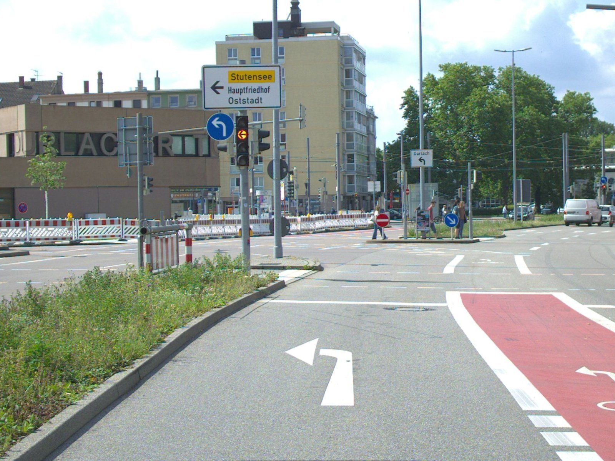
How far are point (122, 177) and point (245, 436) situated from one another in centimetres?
6956

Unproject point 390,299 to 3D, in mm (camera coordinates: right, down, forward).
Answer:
(1356, 1123, 21580)

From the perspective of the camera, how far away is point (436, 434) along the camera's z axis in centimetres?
889

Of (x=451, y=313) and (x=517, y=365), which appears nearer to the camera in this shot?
(x=517, y=365)

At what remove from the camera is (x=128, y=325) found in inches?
510

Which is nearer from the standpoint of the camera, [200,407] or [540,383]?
[200,407]

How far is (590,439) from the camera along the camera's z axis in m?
8.65

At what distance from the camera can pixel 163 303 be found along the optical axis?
1596 cm

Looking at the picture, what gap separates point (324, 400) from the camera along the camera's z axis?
33.8 feet

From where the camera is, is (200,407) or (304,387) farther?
(304,387)

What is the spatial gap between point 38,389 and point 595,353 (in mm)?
6571

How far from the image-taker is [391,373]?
12025 mm

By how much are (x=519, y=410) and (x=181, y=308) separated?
6864 mm

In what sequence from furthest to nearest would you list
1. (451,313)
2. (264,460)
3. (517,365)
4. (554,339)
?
1. (451,313)
2. (554,339)
3. (517,365)
4. (264,460)

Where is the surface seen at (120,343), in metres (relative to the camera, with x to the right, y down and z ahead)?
(-1.65, 0.99, 11.64)

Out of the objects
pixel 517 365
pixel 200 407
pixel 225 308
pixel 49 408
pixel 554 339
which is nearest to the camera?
pixel 49 408

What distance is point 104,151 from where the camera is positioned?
77.0m

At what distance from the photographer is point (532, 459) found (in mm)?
7954

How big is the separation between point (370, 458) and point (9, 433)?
220cm

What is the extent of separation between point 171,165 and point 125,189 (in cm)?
345

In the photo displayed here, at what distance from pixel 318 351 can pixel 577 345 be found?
119 inches

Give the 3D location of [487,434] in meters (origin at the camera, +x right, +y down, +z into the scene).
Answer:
(1.22, 1.37, 8.89)

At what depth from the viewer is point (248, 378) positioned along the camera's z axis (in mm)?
11578
